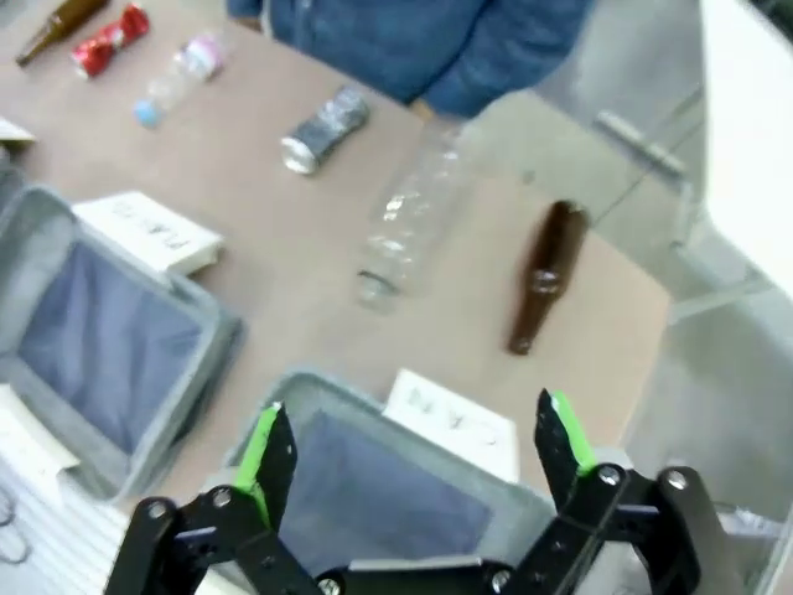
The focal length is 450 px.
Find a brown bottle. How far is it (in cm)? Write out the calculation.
Pixel: (554, 254)
Opposite edges: (525, 272), (566, 286)
Apparent size = √((566 - 525)² + (286 - 272)²) = 43 px
Physical size ≈ 4.9 cm
Depth = focal length · physical size / apparent size = 450 · 4.9 / 43 = 51.3 cm
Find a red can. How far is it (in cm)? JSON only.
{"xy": [92, 56], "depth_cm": 45.6}
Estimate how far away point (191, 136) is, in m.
0.493
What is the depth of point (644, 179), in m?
1.747
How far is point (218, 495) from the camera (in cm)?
9.6
